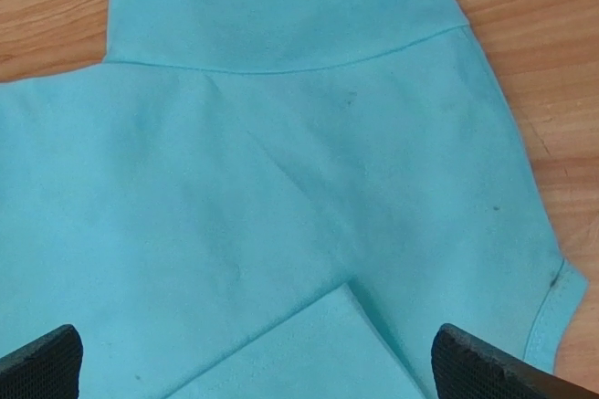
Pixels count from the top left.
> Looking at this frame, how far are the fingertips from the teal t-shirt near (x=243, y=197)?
17.1 centimeters
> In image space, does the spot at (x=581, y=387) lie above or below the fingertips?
below
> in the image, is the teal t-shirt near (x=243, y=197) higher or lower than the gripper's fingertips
higher
